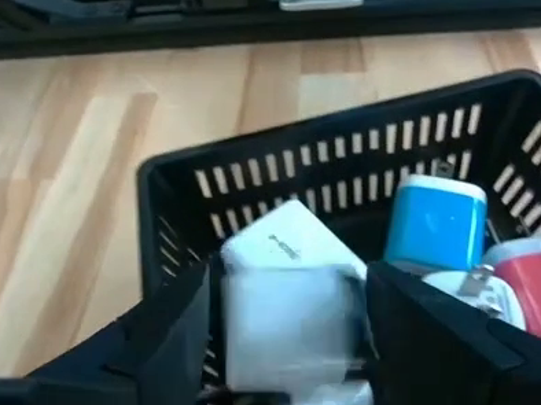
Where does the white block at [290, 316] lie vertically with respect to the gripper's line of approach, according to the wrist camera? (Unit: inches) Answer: 0.7 down
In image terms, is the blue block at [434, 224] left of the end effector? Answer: No
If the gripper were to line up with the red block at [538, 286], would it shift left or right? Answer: right
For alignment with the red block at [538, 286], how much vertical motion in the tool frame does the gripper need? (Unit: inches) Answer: 0.5 down
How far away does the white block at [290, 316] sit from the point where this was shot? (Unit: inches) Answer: 5.1
